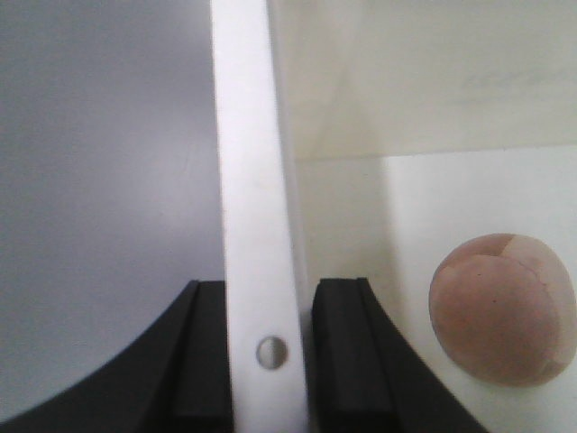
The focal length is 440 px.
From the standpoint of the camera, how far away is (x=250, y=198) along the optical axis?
0.10 m

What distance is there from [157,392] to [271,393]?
2.1cm

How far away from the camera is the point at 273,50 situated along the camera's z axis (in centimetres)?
10.6

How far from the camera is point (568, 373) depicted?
28.8 cm

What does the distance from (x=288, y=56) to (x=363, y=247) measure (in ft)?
0.57

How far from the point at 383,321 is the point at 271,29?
0.236 ft

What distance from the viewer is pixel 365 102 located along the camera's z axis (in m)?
0.26

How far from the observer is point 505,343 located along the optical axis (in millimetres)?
258

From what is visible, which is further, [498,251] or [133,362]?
[498,251]

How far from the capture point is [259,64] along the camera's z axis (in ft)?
0.34

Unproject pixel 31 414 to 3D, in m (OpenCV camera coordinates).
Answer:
(-0.036, 0.032, 0.065)

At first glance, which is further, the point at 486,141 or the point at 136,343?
the point at 486,141

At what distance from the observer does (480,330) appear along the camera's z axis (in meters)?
0.26

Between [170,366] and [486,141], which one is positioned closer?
[170,366]

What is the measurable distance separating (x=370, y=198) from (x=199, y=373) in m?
0.27

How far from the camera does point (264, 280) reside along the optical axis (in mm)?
88

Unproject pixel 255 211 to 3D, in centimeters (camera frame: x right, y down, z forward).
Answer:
(-0.5, 0.3, 9.5)

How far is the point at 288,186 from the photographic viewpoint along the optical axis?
98mm

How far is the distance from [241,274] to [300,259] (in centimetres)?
1.3

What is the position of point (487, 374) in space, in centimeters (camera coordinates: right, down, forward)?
(12.6, 10.7, 26.9)
